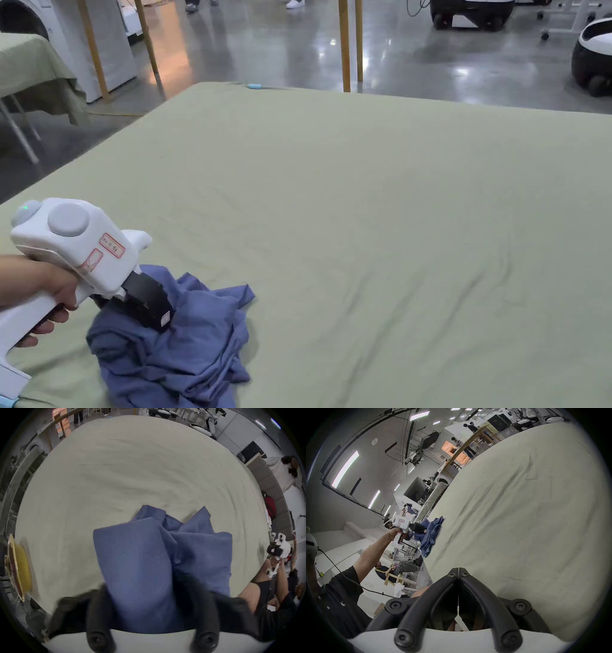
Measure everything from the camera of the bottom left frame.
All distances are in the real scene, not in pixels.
From the point at (118, 486) to the point at (129, 453) it is 0.11 m.
From the point at (125, 454) to the point at (110, 519) it is 0.17 m.
From the point at (73, 526) to the point at (127, 513) it is 0.10 m.
Between the point at (125, 454) and the point at (110, 519), the one lying at greater depth is the point at (125, 454).
The photo places the point at (73, 526) at a depth of 0.12 m.
Out of the point at (129, 453) and the point at (127, 513), the one further from the camera is the point at (129, 453).
